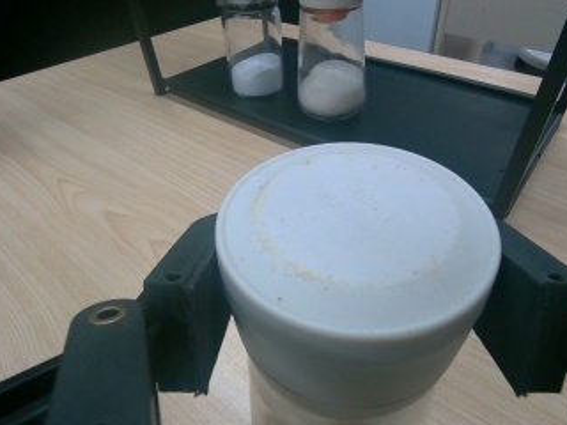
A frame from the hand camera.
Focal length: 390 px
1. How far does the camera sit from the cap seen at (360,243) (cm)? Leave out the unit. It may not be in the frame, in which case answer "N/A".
7.6
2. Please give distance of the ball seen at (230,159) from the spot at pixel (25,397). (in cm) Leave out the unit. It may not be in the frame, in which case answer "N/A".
N/A
